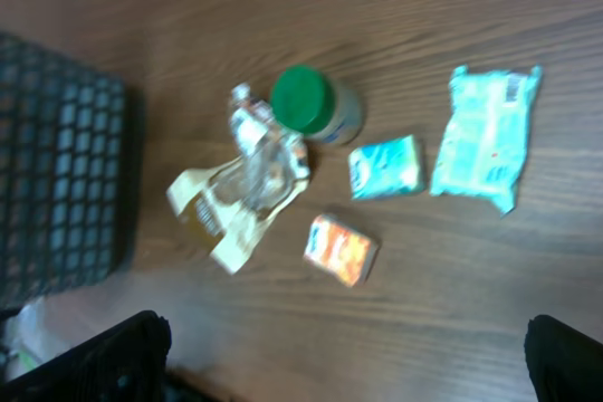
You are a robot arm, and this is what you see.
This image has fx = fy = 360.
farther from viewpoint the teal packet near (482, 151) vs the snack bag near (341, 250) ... The snack bag.
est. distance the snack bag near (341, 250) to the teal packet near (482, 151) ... 6.8 inches.
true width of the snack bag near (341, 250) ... 3.0 inches.
